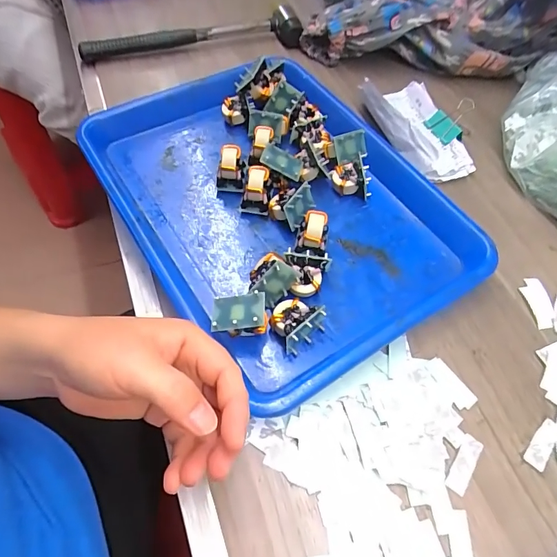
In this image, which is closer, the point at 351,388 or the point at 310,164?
the point at 351,388

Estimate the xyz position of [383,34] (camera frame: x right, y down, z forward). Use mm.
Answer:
(119, -275, 457)

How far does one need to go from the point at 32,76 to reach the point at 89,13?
0.287m

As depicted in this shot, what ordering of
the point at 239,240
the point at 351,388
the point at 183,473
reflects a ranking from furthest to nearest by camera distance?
the point at 239,240, the point at 351,388, the point at 183,473

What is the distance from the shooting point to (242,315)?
286 mm

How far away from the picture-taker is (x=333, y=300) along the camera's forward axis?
1.075 ft

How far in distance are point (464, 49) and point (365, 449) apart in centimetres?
44.1

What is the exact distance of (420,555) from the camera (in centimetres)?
24.3

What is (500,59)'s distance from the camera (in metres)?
0.461

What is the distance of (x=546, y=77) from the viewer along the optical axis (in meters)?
0.410

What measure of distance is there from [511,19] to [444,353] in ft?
1.349

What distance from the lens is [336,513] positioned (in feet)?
0.829

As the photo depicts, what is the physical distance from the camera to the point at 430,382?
0.297 meters

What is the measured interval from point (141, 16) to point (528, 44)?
1.672ft

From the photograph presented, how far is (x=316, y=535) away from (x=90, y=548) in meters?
0.171

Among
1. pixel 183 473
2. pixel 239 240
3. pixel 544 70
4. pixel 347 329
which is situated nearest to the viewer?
pixel 183 473

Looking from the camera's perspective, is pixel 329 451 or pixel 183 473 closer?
pixel 183 473

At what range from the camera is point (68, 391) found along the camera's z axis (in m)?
0.229

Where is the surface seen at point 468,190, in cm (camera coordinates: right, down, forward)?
(18.8, -8.7, 40.2)

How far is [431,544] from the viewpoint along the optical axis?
0.810 feet

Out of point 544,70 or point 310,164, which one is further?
point 544,70

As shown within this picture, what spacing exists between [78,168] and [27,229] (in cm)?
57.1

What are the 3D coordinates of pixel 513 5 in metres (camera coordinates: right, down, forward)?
(0.272, -0.315, 0.468)
